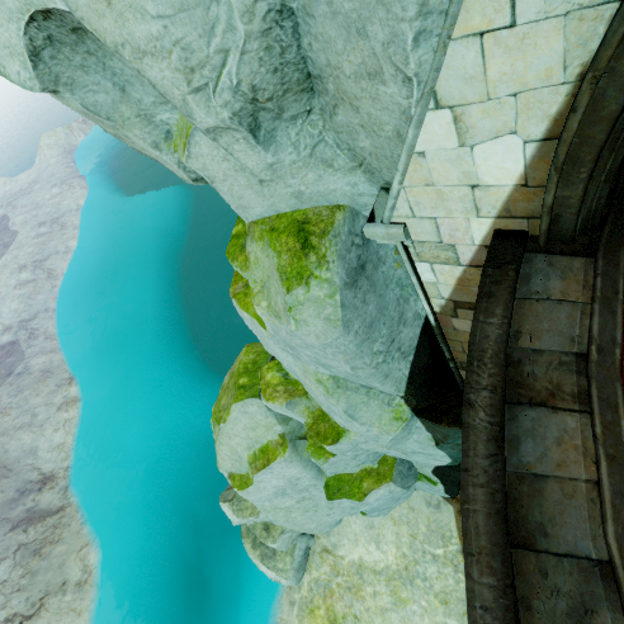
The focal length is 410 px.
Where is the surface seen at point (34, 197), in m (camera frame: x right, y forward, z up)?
(-35.38, 48.29, 14.68)

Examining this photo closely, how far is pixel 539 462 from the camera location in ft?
9.46

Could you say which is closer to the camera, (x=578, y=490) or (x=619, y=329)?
(x=578, y=490)

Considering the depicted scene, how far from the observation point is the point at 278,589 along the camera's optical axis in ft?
57.9

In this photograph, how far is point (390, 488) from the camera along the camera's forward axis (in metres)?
12.3

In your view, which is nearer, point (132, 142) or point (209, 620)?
point (132, 142)

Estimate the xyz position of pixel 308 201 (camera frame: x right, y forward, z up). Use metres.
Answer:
(-0.06, 5.01, 1.40)

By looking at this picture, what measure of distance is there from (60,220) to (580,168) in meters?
52.8

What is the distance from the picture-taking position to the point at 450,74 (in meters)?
2.59

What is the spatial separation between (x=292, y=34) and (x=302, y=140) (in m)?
1.23

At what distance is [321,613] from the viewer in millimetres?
15682

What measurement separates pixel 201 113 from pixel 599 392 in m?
3.83

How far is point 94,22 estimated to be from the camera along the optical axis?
114 inches

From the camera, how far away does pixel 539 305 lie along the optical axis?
3.37 m

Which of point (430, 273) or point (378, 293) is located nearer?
point (430, 273)

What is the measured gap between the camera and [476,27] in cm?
229

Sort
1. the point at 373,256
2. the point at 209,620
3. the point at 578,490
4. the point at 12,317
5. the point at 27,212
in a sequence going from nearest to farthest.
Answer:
the point at 578,490
the point at 373,256
the point at 209,620
the point at 12,317
the point at 27,212

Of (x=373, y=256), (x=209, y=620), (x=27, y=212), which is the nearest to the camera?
(x=373, y=256)

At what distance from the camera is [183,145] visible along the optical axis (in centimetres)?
457

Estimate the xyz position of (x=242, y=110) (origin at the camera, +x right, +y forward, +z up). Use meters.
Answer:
(-0.65, 3.58, 1.86)

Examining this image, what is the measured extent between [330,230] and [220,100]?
2030mm

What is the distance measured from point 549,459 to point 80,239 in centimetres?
4821

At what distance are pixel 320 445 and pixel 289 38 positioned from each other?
35.3ft
